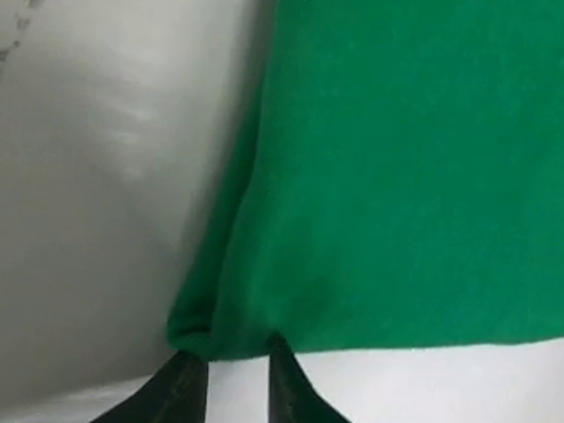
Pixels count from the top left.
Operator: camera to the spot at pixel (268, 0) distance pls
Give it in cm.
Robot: 11.8
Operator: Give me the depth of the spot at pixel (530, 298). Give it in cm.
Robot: 21.4
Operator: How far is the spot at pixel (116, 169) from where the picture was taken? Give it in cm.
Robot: 11.4
